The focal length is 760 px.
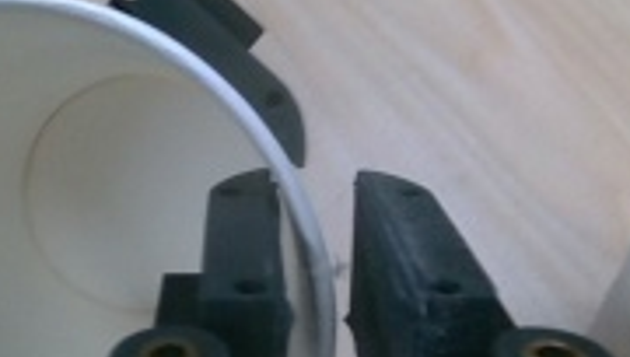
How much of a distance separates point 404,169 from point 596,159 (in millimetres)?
58

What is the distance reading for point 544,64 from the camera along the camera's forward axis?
262 millimetres

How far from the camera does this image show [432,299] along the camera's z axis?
0.08 metres

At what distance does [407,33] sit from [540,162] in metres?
0.07

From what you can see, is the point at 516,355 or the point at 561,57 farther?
the point at 561,57

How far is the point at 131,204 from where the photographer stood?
13.7cm

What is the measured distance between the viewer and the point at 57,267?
0.14 metres

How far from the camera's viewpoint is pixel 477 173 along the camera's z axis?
0.795ft

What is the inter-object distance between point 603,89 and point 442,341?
7.92 inches

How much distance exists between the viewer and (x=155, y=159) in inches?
5.10

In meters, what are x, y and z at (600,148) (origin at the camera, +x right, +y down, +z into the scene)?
(0.087, -0.009, 0.242)

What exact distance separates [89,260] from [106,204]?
0.040 feet

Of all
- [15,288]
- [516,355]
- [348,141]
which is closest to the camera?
[516,355]

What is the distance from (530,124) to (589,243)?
45 millimetres

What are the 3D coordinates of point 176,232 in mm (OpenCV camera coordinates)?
(-27, 11, 145)

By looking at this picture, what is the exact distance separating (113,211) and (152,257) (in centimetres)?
1.5

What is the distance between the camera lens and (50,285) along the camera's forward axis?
133 mm

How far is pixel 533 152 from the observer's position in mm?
244

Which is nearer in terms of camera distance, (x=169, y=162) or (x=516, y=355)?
(x=516, y=355)

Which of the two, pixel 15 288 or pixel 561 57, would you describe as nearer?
pixel 15 288

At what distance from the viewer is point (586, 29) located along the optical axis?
0.27 m

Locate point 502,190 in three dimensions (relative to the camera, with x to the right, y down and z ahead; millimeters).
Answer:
(57, 4, 238)

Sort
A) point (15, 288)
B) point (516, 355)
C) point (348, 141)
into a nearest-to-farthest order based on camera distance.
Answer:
point (516, 355), point (15, 288), point (348, 141)
